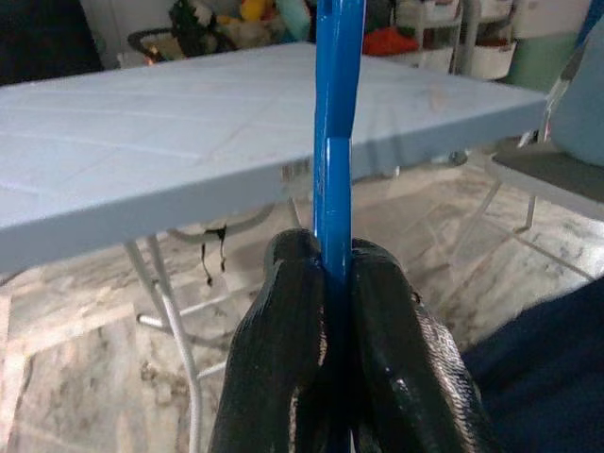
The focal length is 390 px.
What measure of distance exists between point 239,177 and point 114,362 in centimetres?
94.3

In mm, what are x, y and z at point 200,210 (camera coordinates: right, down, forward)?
(-91, -12, 333)

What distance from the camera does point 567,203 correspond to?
88.5cm

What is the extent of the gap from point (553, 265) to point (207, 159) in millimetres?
1292

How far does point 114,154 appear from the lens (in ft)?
1.314

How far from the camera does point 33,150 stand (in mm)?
434

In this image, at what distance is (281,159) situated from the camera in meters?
0.352

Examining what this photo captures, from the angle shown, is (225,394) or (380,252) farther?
(380,252)

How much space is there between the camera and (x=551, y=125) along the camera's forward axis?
1.078 metres

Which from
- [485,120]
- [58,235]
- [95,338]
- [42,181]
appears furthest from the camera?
[95,338]

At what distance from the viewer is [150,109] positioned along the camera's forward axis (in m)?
0.551

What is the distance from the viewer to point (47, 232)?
293 mm

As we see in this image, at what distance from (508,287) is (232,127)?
3.509 ft

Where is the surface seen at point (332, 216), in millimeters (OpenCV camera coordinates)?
(6, -2, 81)

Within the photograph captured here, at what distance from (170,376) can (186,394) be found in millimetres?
76

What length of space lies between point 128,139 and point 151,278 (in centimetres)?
40.5

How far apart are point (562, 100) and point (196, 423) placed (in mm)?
1241

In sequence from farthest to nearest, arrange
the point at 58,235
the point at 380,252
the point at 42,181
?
the point at 42,181 > the point at 58,235 > the point at 380,252

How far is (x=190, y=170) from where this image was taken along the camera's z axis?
0.348 m

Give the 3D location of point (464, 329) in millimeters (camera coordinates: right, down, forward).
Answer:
(441, 289, 1051)

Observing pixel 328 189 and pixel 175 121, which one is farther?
pixel 175 121

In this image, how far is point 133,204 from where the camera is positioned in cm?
31.1

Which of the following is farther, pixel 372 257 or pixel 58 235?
pixel 58 235
